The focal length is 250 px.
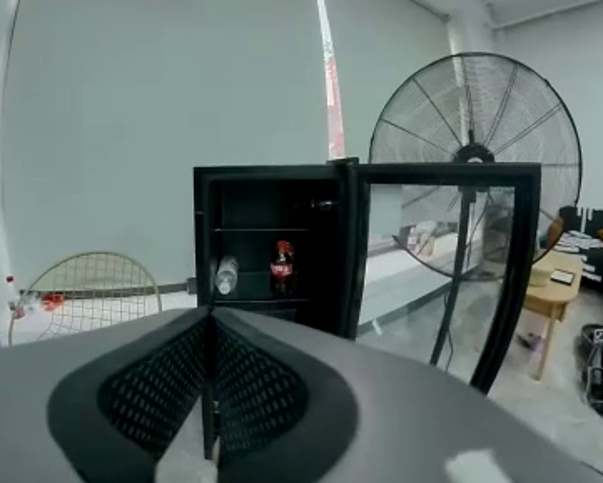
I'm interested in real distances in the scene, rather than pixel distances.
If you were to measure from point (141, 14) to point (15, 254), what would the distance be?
131.5 cm

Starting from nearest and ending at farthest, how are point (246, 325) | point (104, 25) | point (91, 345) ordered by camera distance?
point (91, 345)
point (246, 325)
point (104, 25)

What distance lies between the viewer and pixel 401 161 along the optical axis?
0.947 metres

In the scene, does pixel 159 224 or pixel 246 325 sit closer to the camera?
pixel 246 325

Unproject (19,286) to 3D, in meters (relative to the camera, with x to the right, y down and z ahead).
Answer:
(-1.261, 0.309, 0.728)

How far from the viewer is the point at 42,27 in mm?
455

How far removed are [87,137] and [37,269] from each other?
0.682m

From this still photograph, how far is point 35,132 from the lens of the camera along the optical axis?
606 millimetres

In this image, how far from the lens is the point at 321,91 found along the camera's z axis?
130.4 cm

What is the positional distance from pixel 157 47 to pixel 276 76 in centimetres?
61.9

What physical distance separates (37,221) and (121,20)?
40.62 inches

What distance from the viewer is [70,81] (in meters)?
0.626

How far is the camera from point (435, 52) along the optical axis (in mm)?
1830

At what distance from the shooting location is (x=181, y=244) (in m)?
1.128

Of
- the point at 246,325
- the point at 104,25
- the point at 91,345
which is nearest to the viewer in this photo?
the point at 91,345

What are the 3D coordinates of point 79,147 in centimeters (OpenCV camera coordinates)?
(-91.8, -36.8, 73.9)

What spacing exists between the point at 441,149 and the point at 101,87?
4.586 feet

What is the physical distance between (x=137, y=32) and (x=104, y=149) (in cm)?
58.5

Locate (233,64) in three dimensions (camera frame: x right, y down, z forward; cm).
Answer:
(-28.3, -85.0, 100.4)

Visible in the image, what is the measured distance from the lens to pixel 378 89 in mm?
1529

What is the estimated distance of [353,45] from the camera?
1.357 m

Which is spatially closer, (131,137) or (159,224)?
(131,137)

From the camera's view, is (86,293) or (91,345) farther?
(86,293)
